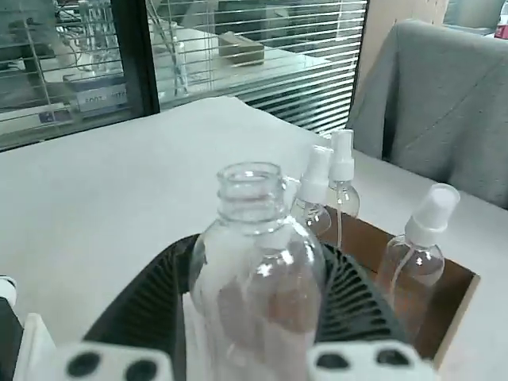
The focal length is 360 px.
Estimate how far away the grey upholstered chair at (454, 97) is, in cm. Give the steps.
Real span ~ 23.0 cm
Edges: (423, 176), (479, 35)
Span in pixels = sqrt((479 - 423)**2 + (176 - 35)**2) = 152 px
Distance from the camera = focal length * real span / span in pixels = 360 * 23.0 / 152 = 54.5 cm
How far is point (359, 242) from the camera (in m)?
0.385
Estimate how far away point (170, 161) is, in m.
0.597
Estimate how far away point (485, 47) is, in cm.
44.7
